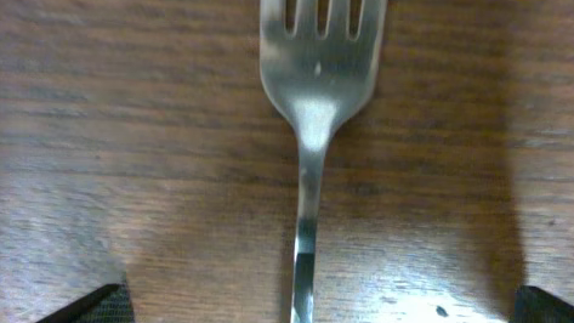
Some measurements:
Starting from the current fingertip position, how should the arm move in the gripper frame to reach the long shiny metal handle at (311, 154), in centimeters? Round it. Answer in a sentence. To touch the long shiny metal handle at (311, 154), the robot must shift its gripper 0 centimeters left, 4 centimeters up and 1 centimeter forward.
Approach-axis distance from fingertips to the silver metal fork, please. I need it in centimeters. Round it. Answer in a sentence. Only counting the approach direction, the silver metal fork is forward of the fingertip plane by 1 centimeter.
Relative to the gripper's current aim, how far over and up or down is the silver metal fork, in centimeters? Round it. Answer in a sentence. Lining the jaws up with the silver metal fork requires a translation of 0 centimeters right and 5 centimeters up.
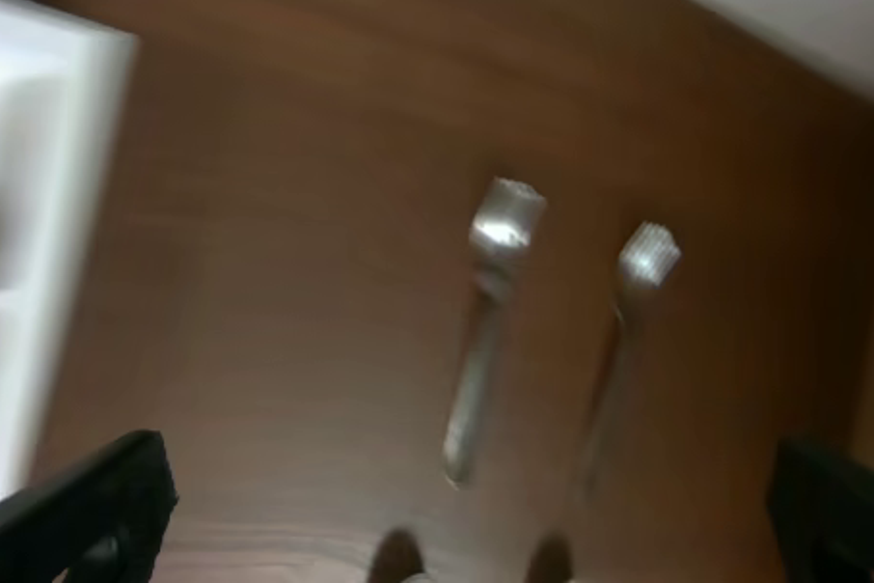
Approach-axis distance from fingertips to the long shiny metal handle at (462, 437), please. I need it in centimeters. Round it. Answer in a sentence. Only counting the approach direction, the long shiny metal handle at (462, 437) is forward of the fingertip plane by 23 centimeters.
